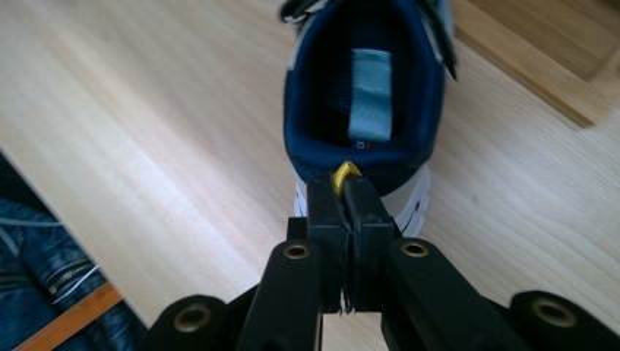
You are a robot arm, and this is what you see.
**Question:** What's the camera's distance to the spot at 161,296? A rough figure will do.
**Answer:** approximately 22 centimetres

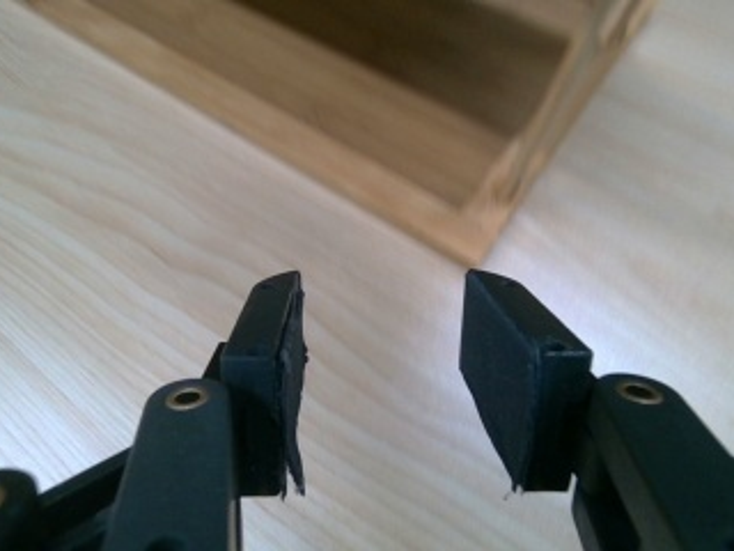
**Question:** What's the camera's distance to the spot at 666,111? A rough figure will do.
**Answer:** approximately 28 centimetres

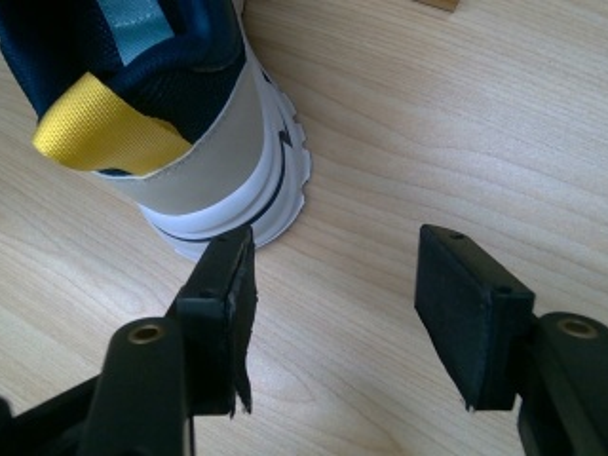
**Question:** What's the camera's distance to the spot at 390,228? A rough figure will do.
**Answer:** approximately 18 centimetres

